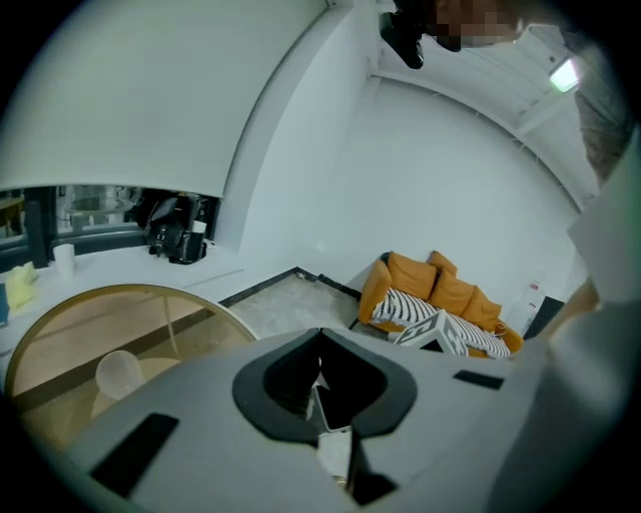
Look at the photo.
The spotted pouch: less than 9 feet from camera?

spotted pouch not found

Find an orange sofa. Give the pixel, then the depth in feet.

(x=441, y=290), 3.9 feet

